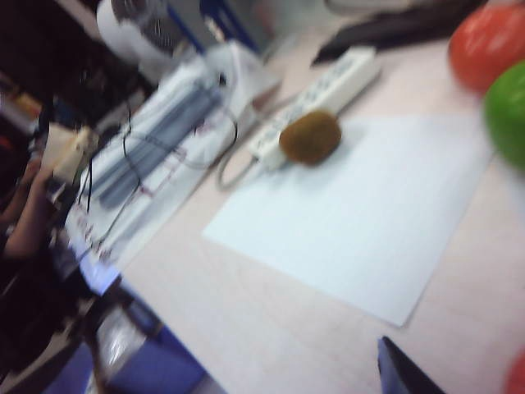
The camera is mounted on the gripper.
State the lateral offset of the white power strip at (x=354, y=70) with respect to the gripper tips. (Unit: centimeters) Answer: 10.8 cm right
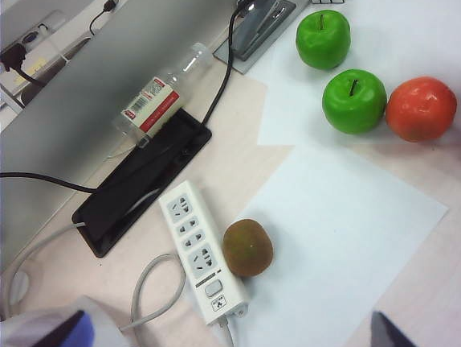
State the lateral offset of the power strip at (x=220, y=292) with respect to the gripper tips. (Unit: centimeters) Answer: 4.6 cm left
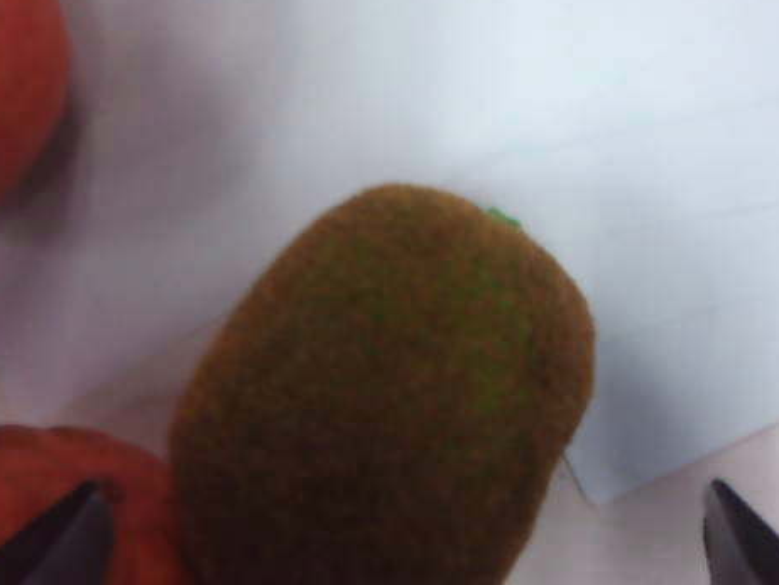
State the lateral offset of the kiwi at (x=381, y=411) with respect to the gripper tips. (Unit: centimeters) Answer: 0.4 cm left
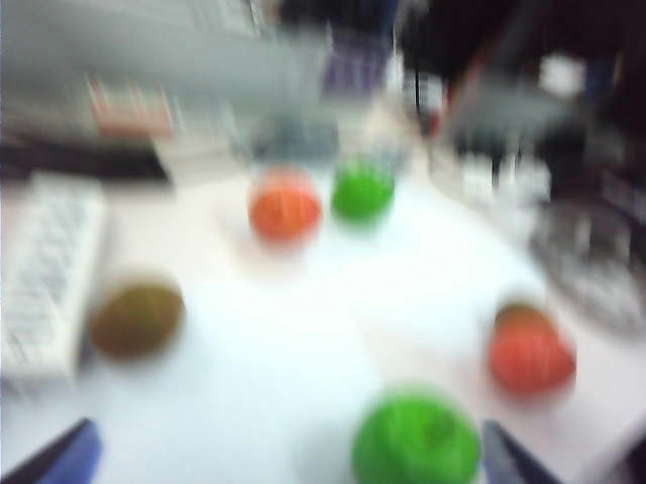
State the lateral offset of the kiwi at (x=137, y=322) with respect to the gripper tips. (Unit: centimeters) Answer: 12.2 cm left
